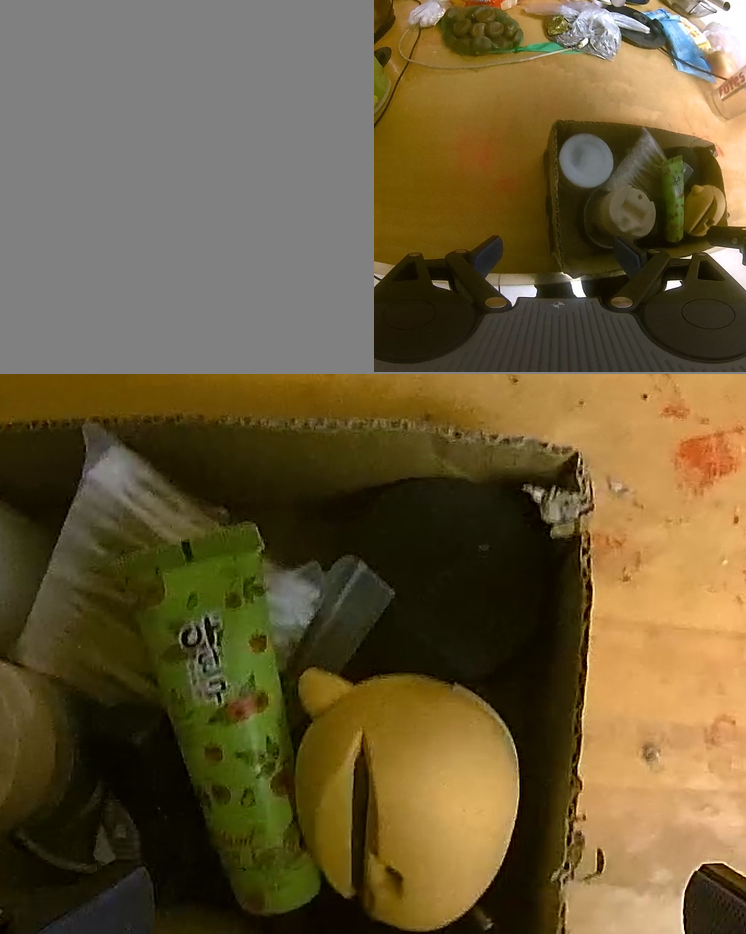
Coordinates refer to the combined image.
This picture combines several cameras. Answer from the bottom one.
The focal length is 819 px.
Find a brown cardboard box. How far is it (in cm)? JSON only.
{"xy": [573, 697], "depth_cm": 19.0}
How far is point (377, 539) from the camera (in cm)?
22.3
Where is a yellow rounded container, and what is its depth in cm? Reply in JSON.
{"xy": [410, 795], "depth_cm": 17.2}
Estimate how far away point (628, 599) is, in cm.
26.7
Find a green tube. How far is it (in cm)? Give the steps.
Pixel: (223, 706)
Endpoints: (193, 536), (256, 915)
Span in pixels = sqrt((256 - 193)^2 + (915 - 536)^2) = 384 px
Actual span ≈ 10.1 cm
Distance = focal length * actual span / span in pixels = 819 * 10.1 / 384 = 21.5 cm
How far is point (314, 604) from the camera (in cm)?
20.2
